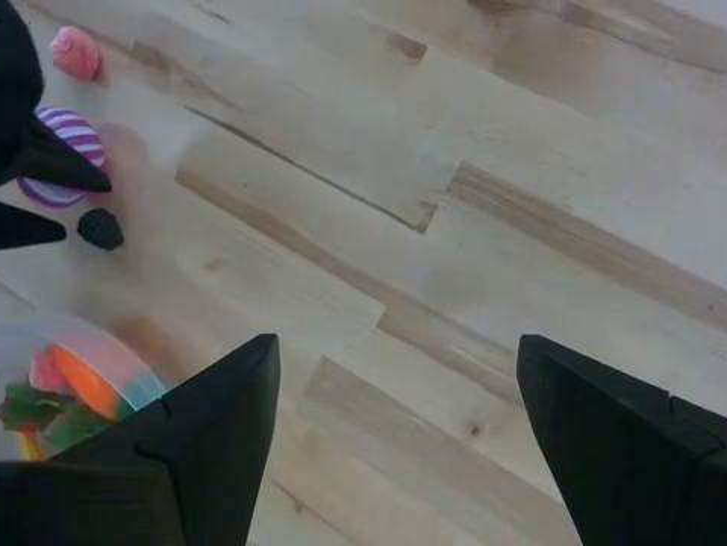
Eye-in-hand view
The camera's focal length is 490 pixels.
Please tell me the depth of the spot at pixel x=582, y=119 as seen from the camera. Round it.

24 cm

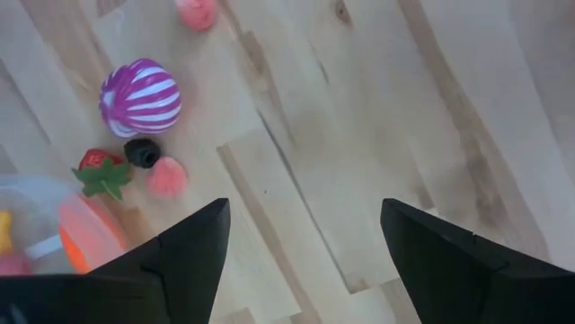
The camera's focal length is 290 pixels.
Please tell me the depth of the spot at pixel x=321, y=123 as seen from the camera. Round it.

22 cm

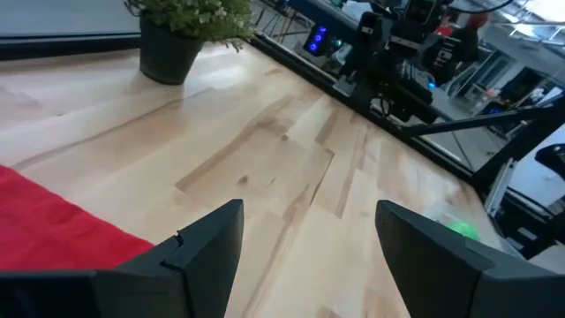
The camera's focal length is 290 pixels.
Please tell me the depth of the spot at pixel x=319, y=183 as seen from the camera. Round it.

33 cm

